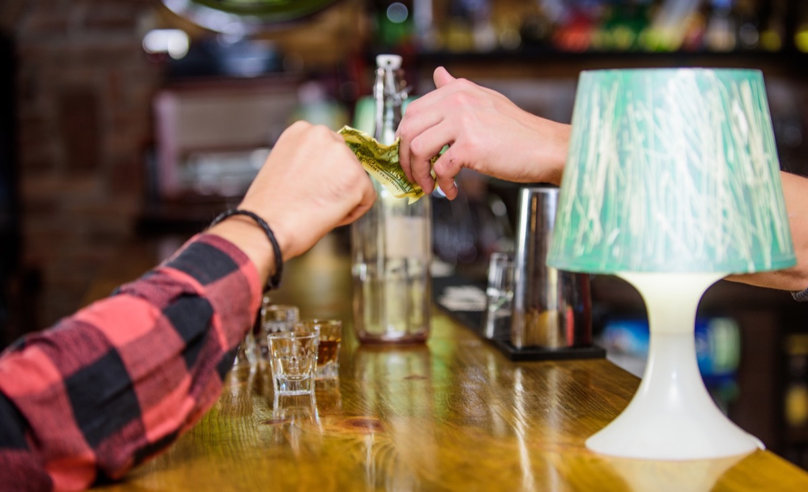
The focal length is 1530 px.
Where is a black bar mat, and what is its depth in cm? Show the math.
Position in the image: (471, 318)
Edges: (432, 287), (603, 356)
Apparent size = sqrt((603 - 432)^2 + (356 - 287)^2) = 184 px
Real size ≈ 22.4 cm
Depth = focal length * real size / apparent size = 1530 * 22.4 / 184 = 186.3 cm
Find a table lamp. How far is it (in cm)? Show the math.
Position in the image: (670, 230)
Edges: (670, 68), (673, 456)
Apparent size = sqrt((673 - 670)^2 + (456 - 68)^2) = 388 px
Real size ≈ 28.0 cm
Depth = focal length * real size / apparent size = 1530 * 28.0 / 388 = 110.4 cm
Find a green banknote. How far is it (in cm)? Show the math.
Position in the image: (382, 163)
Edges: (343, 126), (419, 198)
Apparent size = sqrt((419 - 343)^2 + (198 - 126)^2) = 105 px
Real size ≈ 9.5 cm
Depth = focal length * real size / apparent size = 1530 * 9.5 / 105 = 138.4 cm
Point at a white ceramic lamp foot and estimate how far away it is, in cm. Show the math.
Position in the image: (671, 384)
Edges: (670, 273), (673, 459)
Apparent size = sqrt((673 - 670)^2 + (459 - 273)^2) = 186 px
Real size ≈ 14.1 cm
Depth = focal length * real size / apparent size = 1530 * 14.1 / 186 = 116.0 cm
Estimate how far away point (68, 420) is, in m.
1.106
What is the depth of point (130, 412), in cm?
112.8
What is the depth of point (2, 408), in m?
1.087
